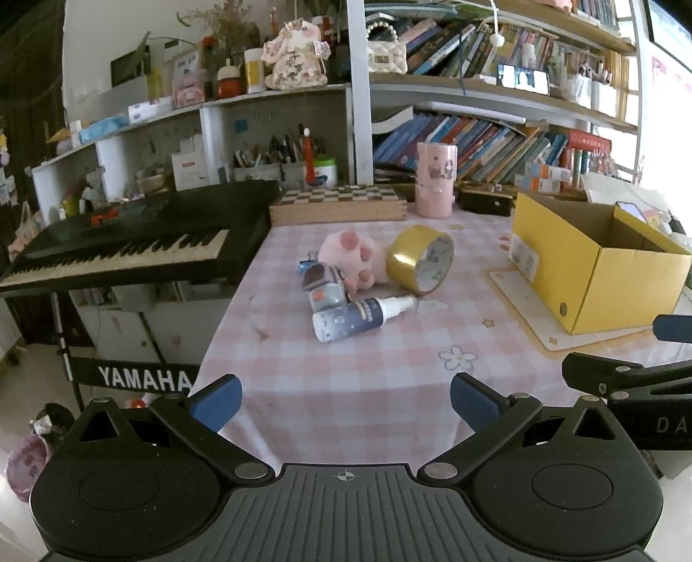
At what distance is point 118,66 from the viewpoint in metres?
0.718

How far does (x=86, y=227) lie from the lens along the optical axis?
69.1 cm

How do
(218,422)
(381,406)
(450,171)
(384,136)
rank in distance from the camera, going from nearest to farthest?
(218,422)
(381,406)
(450,171)
(384,136)

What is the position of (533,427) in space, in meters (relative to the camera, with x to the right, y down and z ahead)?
(0.054, 0.037, 0.077)

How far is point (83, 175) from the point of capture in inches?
35.22

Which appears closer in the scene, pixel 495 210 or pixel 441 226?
pixel 441 226

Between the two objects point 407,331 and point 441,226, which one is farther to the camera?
point 441,226

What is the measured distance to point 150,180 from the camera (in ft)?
2.802

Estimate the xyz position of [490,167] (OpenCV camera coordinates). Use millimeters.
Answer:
(414, -379, 819)

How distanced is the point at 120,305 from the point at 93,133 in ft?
2.050

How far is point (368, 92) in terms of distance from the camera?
0.642 meters

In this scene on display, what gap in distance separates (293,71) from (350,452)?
0.755 metres

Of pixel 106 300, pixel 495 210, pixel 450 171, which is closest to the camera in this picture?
pixel 450 171

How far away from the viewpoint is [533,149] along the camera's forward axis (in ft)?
2.553

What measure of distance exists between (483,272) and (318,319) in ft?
0.914

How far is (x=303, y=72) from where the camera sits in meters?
0.606

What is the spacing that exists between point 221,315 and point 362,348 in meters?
0.845

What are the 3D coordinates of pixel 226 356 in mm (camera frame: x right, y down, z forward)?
(-131, 63, 329)

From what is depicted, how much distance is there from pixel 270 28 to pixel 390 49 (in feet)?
1.320

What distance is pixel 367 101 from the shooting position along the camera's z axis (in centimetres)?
65.6

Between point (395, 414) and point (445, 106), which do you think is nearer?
point (395, 414)

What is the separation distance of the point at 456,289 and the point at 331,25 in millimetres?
752

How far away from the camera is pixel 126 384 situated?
2.777 ft
